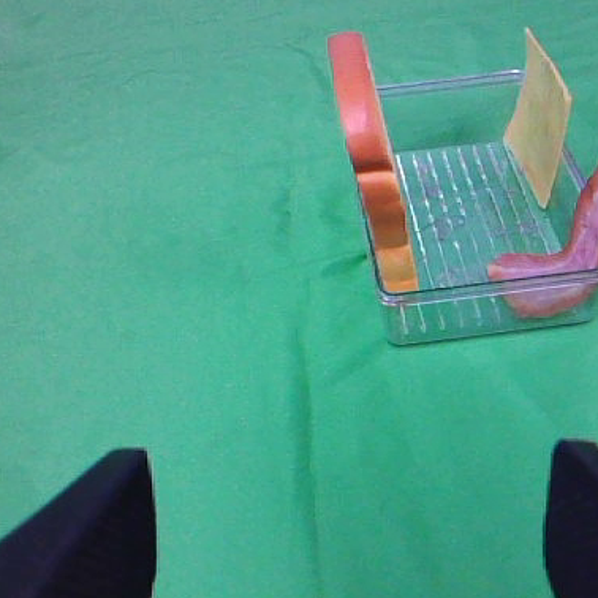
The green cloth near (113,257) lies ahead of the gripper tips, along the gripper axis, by 14.9 in.
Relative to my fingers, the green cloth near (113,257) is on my left.
